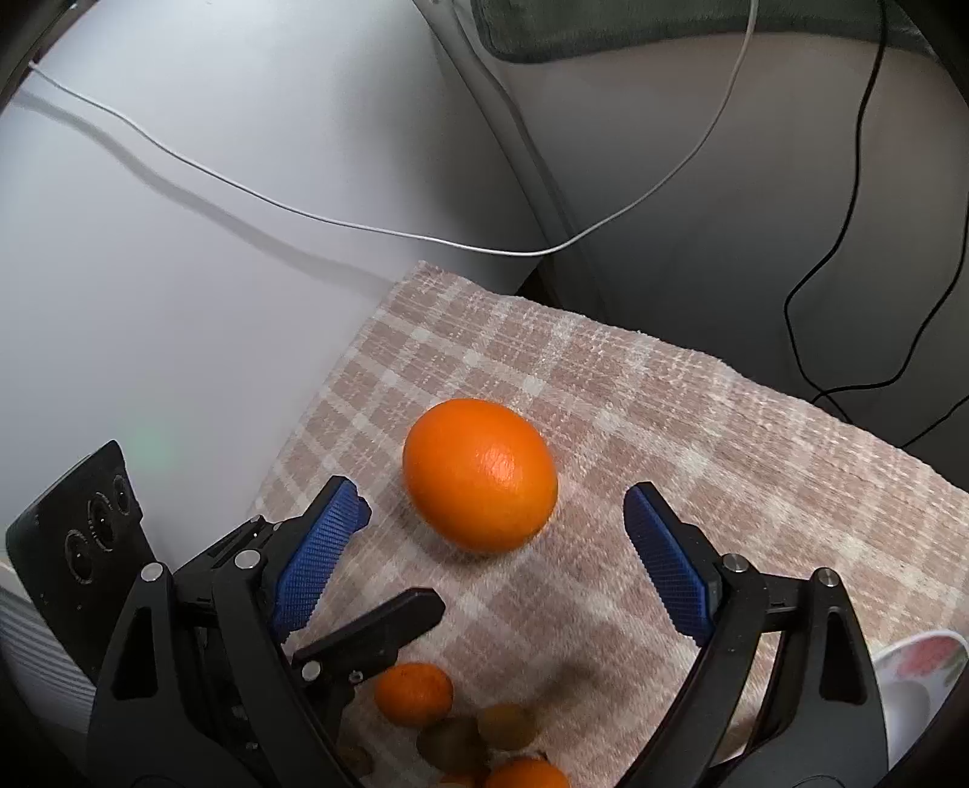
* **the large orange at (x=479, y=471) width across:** 5.8 centimeters
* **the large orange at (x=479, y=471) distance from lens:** 13.5 centimeters
